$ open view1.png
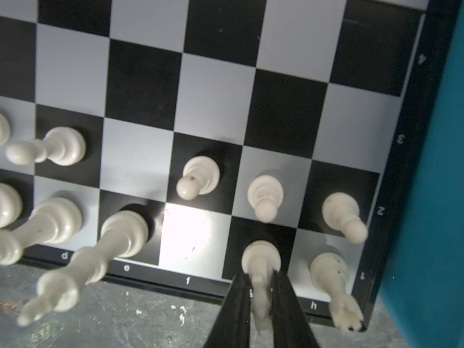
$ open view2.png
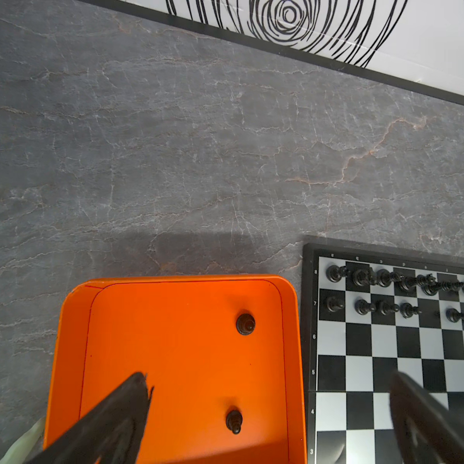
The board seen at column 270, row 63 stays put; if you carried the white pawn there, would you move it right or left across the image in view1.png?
right
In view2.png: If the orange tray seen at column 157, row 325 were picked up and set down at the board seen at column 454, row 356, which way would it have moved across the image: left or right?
right
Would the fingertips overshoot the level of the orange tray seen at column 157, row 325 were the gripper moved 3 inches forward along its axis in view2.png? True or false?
False
